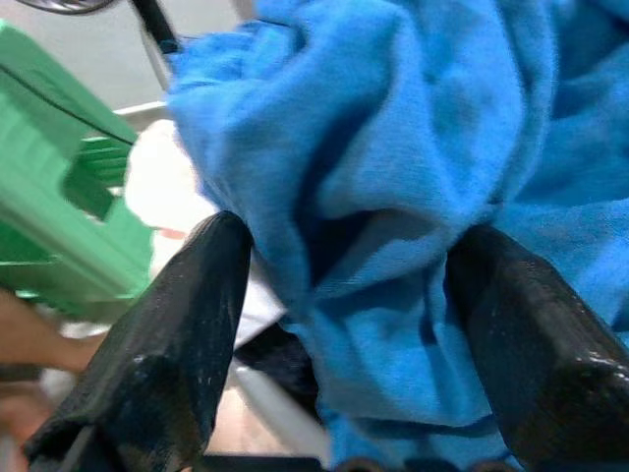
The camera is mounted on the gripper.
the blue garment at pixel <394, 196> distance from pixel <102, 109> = 31.5in
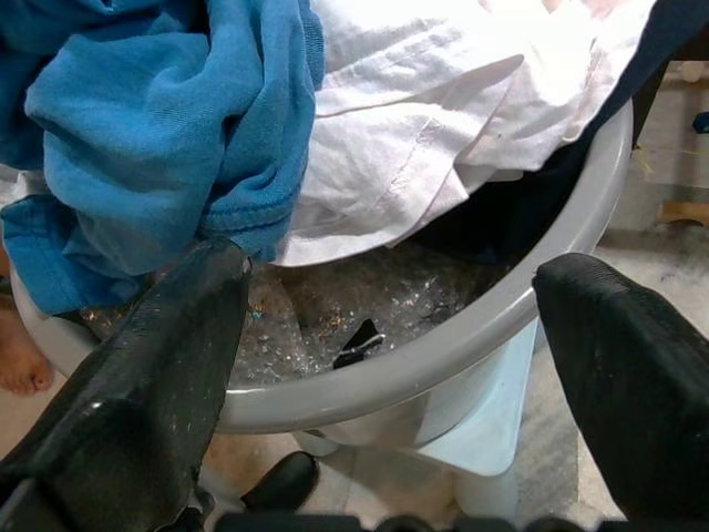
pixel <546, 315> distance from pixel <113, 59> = 5.1in
